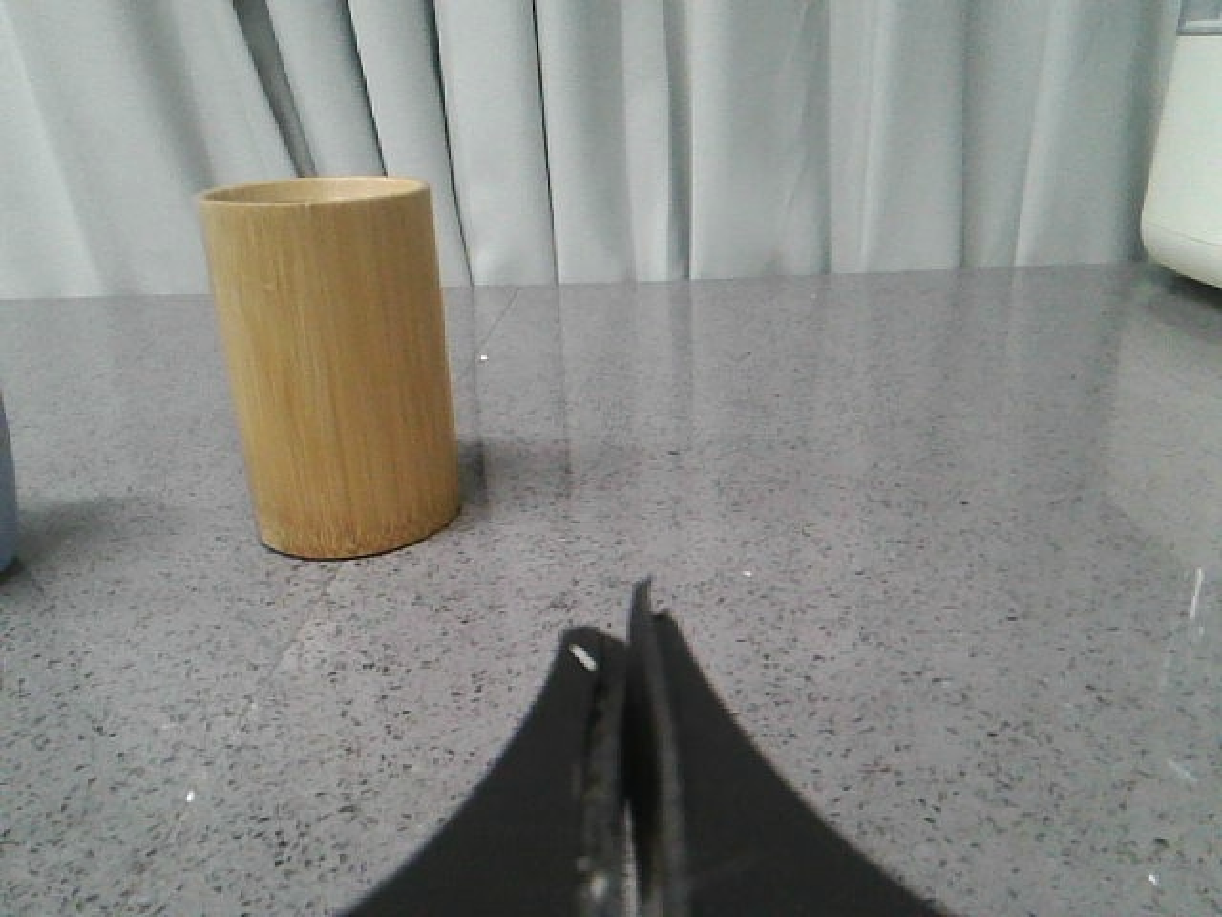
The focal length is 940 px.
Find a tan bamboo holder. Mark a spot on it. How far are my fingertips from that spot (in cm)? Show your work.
Where the fingertips would meet: pixel (629, 694), depth ≈ 11.7 cm
Tan bamboo holder: pixel (331, 363), depth ≈ 32.3 cm
Ahead = object depth − fingertip depth = 32.3 − 11.7 = 20.6 cm
Right of the fingertips ≈ -9.7 cm
Down from the fingertips ≈ -5.7 cm
Straight-line distance = √(ahead² + right² + down²) = √(20.6² + (-9.7)² + (-5.7)²) = 23.5 cm
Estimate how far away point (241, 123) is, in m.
0.719
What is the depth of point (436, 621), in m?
0.309
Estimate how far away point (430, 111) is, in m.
0.727
